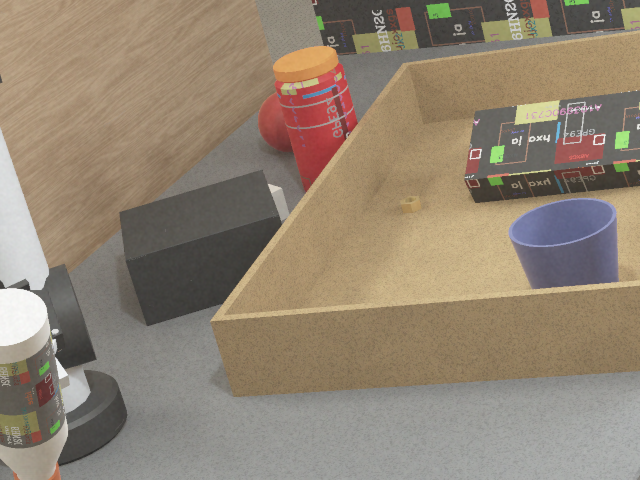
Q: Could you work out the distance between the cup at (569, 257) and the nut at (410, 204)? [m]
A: 0.38 m.
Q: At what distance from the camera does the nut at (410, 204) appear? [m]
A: 1.82 m.
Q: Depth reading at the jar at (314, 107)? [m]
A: 1.88 m.
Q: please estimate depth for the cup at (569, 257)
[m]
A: 1.47 m.
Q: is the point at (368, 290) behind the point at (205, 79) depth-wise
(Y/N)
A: N.
